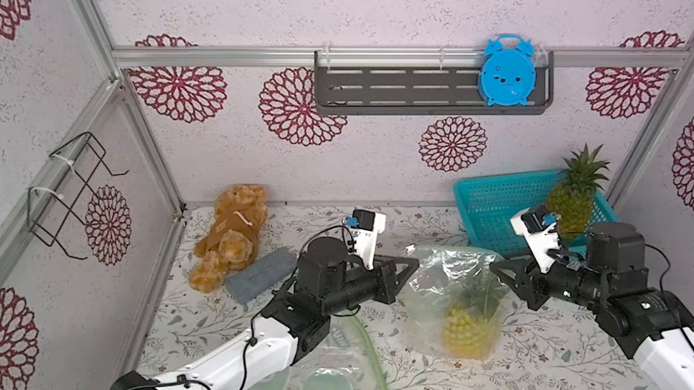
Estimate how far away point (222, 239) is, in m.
0.96
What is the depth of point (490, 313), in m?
0.79
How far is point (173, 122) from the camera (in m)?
1.07
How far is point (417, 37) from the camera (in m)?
0.94
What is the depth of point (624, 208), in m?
1.25
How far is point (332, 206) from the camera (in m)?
1.24
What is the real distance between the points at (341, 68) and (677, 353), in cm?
77.1
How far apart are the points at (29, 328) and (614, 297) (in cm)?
89.1
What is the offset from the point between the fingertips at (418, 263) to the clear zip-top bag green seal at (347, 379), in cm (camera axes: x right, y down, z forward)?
-12.9, 23.6, 13.5
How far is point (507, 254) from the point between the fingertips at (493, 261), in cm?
2.6
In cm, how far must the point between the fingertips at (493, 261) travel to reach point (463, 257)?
4.9
